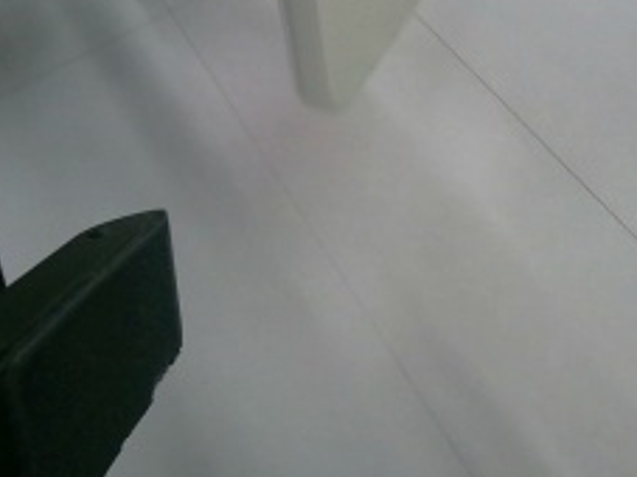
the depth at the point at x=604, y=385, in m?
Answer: 0.182
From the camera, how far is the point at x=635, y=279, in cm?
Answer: 19.4
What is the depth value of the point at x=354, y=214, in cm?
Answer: 23.1
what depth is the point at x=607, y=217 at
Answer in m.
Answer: 0.206
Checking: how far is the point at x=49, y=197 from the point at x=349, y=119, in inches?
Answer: 5.0
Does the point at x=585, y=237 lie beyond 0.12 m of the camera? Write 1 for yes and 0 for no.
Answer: 1
